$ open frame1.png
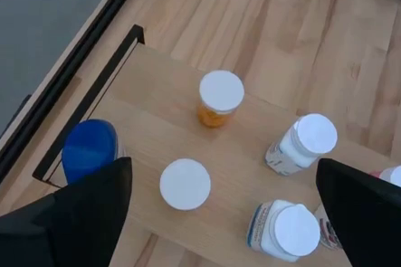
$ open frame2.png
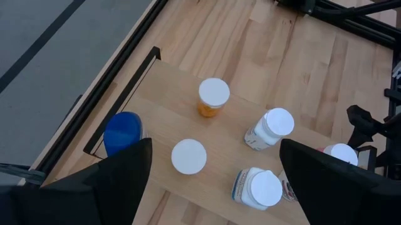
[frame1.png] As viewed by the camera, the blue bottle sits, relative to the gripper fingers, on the left.
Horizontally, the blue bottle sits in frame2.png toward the left.
